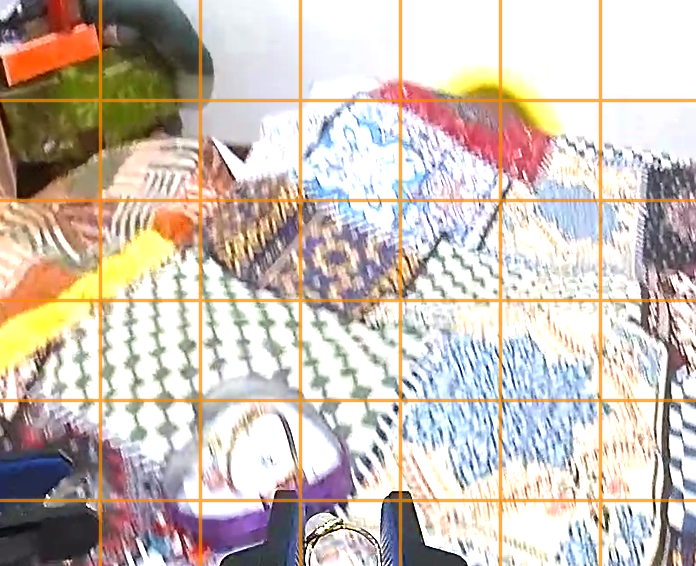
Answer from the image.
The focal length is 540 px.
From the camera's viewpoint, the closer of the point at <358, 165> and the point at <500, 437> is the point at <500, 437>.
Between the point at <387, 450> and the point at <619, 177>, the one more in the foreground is the point at <387, 450>.
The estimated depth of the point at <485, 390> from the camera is 333 millimetres.
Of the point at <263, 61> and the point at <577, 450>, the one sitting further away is the point at <263, 61>.
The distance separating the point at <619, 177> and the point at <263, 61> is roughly 1198 millimetres.
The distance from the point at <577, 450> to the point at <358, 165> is 398 millimetres.
